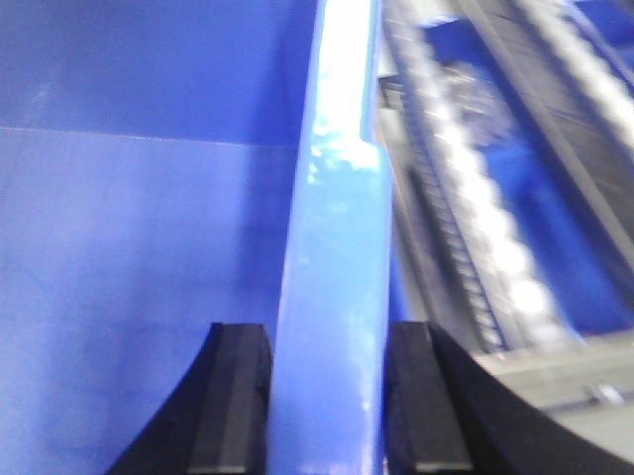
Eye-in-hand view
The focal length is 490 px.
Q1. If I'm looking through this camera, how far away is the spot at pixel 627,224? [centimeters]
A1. Its depth is about 35.4 cm.

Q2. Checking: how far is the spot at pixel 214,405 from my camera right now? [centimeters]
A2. About 8.5 cm from the camera.

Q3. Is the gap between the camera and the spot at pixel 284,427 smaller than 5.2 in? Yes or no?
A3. Yes.

